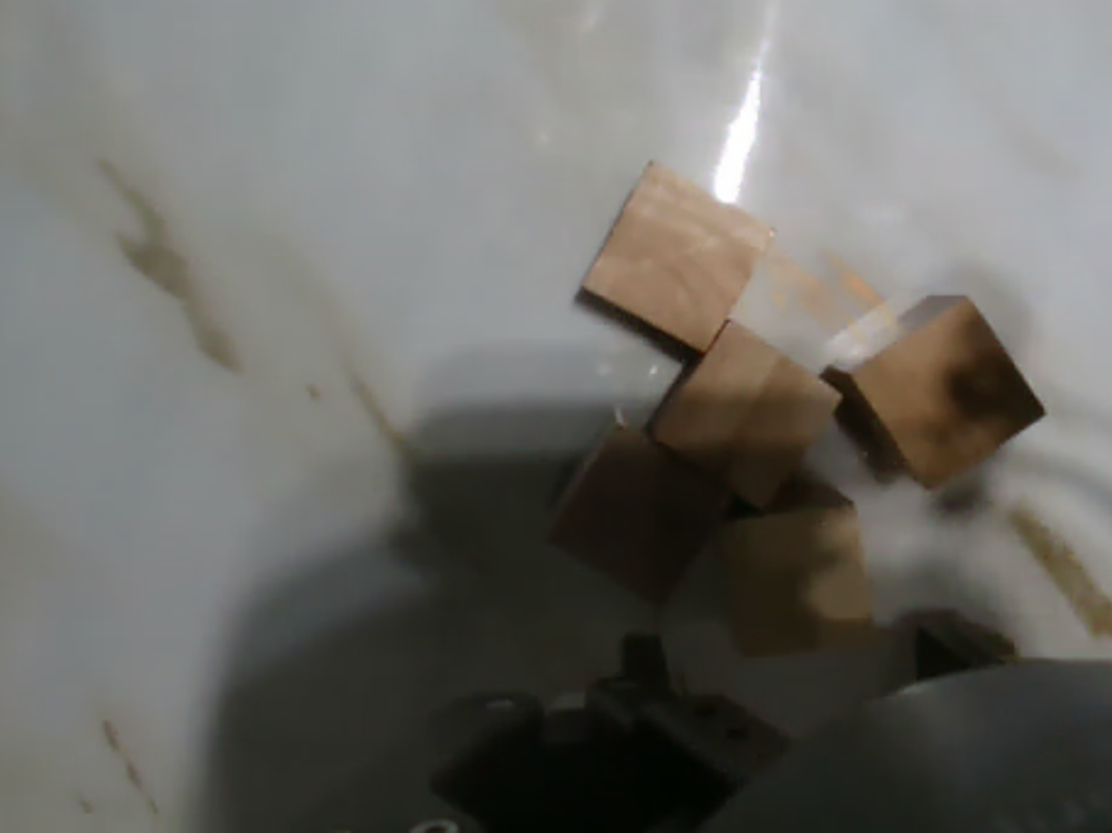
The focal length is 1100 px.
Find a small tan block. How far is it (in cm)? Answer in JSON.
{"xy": [685, 245], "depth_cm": 22.7}
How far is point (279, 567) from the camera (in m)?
0.264
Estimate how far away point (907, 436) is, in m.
0.231
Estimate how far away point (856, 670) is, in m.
0.263
